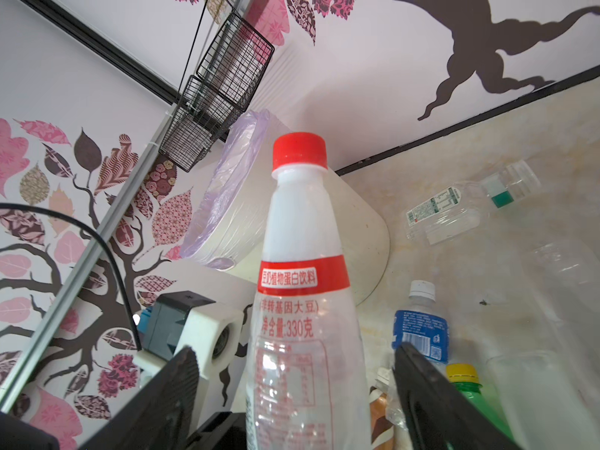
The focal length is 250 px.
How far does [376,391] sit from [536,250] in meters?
0.255

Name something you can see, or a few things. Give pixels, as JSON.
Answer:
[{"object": "black wire basket", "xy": [218, 89]}]

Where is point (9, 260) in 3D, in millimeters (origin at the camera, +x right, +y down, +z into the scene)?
(-587, 66, 497)

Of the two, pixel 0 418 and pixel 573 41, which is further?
pixel 573 41

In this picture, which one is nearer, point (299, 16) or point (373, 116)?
point (299, 16)

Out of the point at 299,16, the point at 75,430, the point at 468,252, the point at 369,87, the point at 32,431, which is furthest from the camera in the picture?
the point at 75,430

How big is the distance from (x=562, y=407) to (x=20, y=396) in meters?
0.827

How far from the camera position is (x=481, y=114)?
0.460m

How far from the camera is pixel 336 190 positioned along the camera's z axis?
40.2 centimetres

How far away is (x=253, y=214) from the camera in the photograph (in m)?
0.318

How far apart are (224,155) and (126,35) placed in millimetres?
386

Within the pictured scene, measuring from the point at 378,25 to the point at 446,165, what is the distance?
0.825 ft

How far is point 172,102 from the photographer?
67.7 centimetres

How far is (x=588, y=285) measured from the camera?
261mm

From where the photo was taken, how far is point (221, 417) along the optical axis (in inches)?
7.69

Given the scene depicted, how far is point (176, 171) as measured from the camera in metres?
0.691

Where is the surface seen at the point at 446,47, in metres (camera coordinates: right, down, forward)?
(0.239, -0.272, 0.403)

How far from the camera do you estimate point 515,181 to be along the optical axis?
1.021ft
